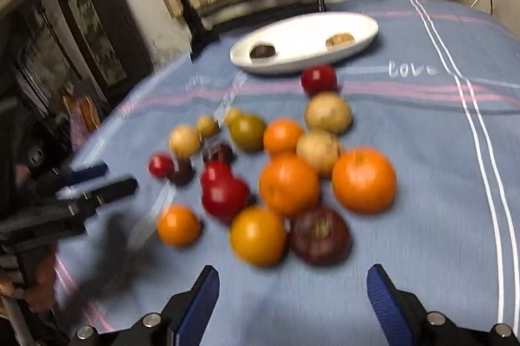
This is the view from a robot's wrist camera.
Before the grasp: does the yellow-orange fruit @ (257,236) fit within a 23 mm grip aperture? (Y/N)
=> N.
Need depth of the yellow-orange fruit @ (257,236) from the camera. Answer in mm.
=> 150
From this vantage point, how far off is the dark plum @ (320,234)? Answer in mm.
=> 155
